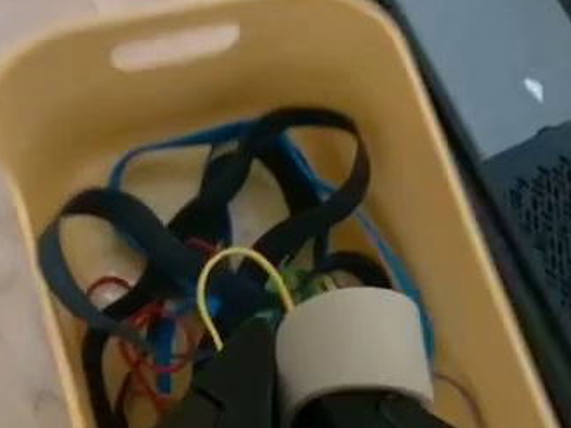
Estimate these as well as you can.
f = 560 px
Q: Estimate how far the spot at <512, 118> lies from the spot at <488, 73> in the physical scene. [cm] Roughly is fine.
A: about 12 centimetres
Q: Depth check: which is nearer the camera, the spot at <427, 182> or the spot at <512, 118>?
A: the spot at <427, 182>
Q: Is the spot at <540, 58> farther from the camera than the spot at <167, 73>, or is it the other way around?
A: the spot at <540, 58>
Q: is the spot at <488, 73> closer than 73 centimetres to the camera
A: no
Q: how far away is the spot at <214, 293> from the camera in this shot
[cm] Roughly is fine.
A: about 20 centimetres
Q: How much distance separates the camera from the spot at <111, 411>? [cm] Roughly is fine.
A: about 20 centimetres
